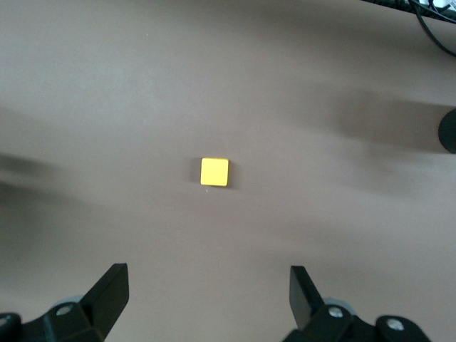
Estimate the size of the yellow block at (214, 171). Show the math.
Physical size ≈ 5.1 cm
Opposite edges: (213, 185), (215, 158)
Size in pixels = √((215 − 213)² + (185 − 158)²) = 27 px
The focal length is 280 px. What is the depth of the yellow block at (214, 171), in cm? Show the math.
Distance from the camera = focal length × physical size ÷ size in pixels = 280 × 5.1 ÷ 27 = 52.9 cm
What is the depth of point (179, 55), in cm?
54.7
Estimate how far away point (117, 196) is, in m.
0.575
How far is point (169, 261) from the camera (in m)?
0.585
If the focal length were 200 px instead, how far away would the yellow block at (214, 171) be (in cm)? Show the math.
Distance from the camera = focal length × physical size ÷ size in pixels = 200 × 5.1 ÷ 27 = 37.8 cm
